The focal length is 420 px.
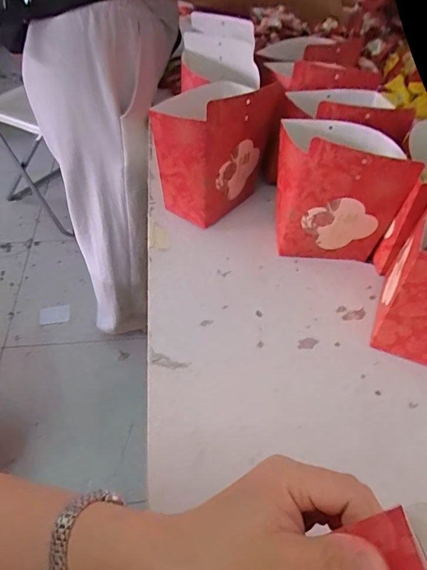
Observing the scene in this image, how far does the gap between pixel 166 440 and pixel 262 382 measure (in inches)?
3.82

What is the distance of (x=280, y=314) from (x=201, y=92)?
26.2cm

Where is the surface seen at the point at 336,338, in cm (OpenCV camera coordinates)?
(12.0, 5.2, 41.3)

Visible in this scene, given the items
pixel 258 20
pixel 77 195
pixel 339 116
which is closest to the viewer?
pixel 339 116

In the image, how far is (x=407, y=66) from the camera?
71.5 cm

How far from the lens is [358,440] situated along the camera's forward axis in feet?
1.139

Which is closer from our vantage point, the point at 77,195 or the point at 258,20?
the point at 77,195

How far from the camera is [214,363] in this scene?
38.7 centimetres

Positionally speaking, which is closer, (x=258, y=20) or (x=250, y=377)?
(x=250, y=377)

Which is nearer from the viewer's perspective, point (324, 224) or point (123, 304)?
point (324, 224)

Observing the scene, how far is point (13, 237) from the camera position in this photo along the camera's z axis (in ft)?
5.004

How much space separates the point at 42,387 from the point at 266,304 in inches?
36.57

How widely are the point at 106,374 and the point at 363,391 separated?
938 millimetres

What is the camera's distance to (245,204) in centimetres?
54.7

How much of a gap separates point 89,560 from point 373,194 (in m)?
0.367

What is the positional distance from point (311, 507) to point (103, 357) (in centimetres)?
107.2

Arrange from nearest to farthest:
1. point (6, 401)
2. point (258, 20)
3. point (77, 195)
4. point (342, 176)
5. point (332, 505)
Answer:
point (332, 505) → point (342, 176) → point (77, 195) → point (258, 20) → point (6, 401)

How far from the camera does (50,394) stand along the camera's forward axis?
3.755 feet

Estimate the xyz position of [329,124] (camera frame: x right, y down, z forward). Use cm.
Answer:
(11.6, -16.1, 42.6)

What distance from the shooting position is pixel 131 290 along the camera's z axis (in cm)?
101.1

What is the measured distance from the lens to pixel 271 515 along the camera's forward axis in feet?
0.703

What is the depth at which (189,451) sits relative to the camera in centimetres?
33.6

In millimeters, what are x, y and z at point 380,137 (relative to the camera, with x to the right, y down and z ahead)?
(161, -143, 410)
